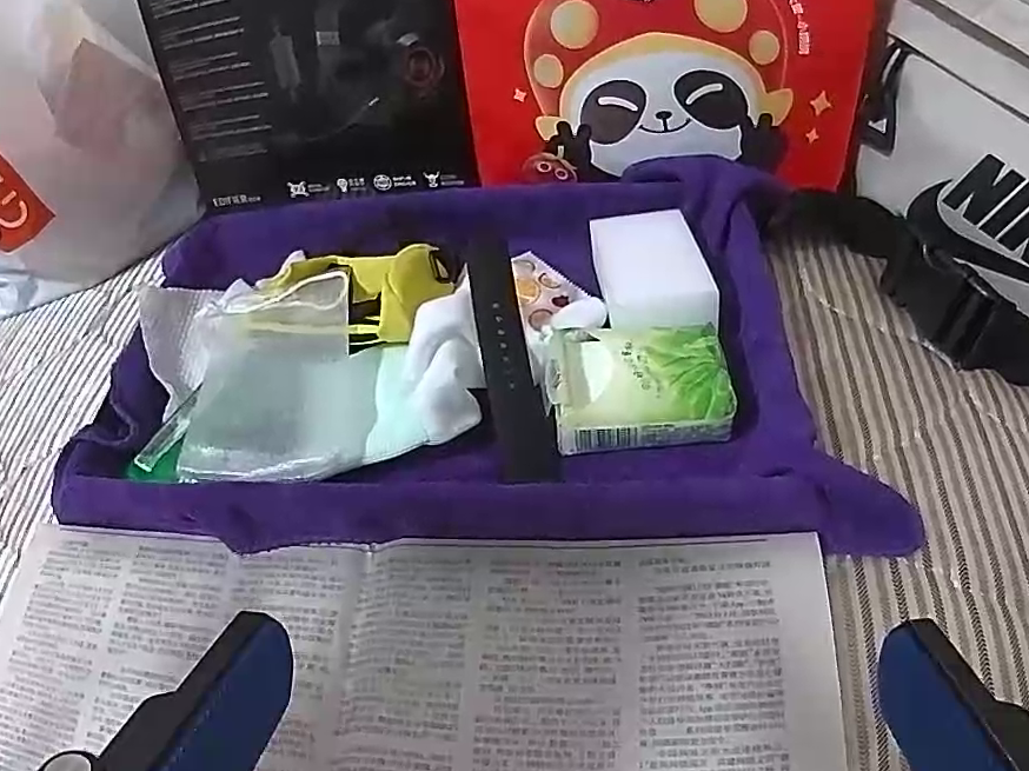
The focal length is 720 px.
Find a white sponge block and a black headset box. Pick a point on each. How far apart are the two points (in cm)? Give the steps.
White sponge block: pixel (651, 268), depth ~ 34.0 cm
Black headset box: pixel (301, 30), depth ~ 36.0 cm
Gap in the image plane ~ 25.5 cm
Depth gap = 36.0 - 34.0 = 2.0 cm
Total distance = sqrt(gap in the image plane**2 + depth gap**2) = sqrt(25.5**2 + 2.0**2) = 25.6 cm
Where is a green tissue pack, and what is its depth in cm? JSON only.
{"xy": [649, 389], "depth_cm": 29.6}
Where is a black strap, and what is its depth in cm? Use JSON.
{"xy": [510, 359], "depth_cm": 31.7}
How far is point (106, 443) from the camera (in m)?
0.290
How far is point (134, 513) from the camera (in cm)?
27.5
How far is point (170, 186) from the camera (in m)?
0.434
